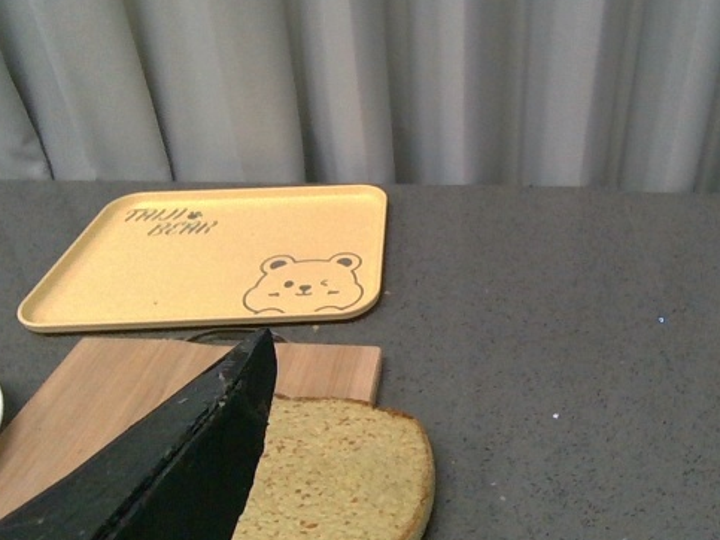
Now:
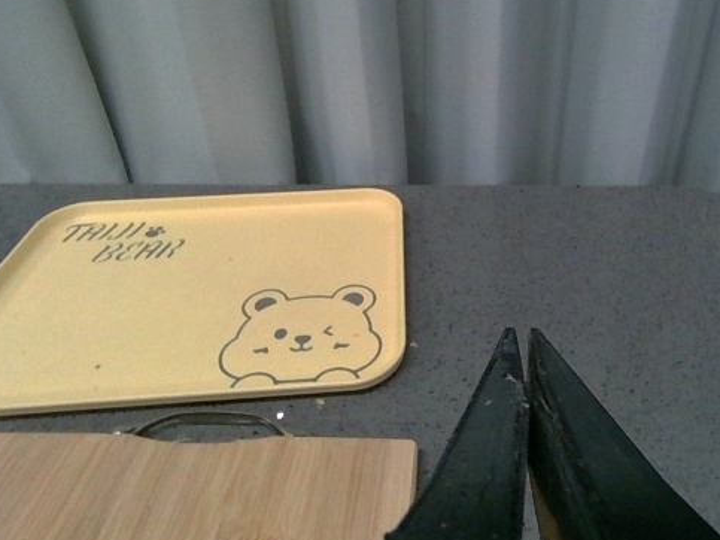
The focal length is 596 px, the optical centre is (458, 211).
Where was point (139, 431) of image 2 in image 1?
[187, 340]
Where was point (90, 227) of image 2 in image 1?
[144, 211]
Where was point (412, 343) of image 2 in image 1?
[385, 292]
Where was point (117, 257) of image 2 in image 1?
[166, 232]
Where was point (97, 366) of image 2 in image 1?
[155, 302]
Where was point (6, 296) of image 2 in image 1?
[84, 257]
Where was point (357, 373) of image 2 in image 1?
[343, 309]
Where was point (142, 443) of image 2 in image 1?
[190, 345]
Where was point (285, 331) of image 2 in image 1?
[292, 282]
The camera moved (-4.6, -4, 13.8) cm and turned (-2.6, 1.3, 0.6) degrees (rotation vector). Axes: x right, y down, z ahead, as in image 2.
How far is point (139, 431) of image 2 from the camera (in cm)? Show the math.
Same point in image 1: (187, 340)
Lens distortion: small
With the camera's turn undone = (187, 340) rotated by (2.6, -1.3, -0.6) degrees = (174, 316)
Parallax in y = 316 - 431 = -115 px
Pixels from centre = 316 - 211 = 105 px
Depth = (focal length * move down - pixels from centre * move ahead) / parallax = (596 * (-4) - 105 * 13.8) / (-115) = (-2384 - 1449) / (-115) = -3833 / (-115) = 33.3 cm
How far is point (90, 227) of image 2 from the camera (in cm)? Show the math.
Same point in image 1: (144, 211)
Lens distortion: small
With the camera's turn undone = (144, 211) rotated by (2.6, -1.3, -0.6) degrees = (126, 187)
Parallax in y = 187 - 227 = -40 px
Pixels from centre = 187 - 211 = -24 px
Depth = (focal length * move down - pixels from centre * move ahead) / parallax = (596 * (-4) - (-24) * 13.8) / (-40) = (-2384 - (-331.2)) / (-40) = -2052.8 / (-40) = 51.3 cm
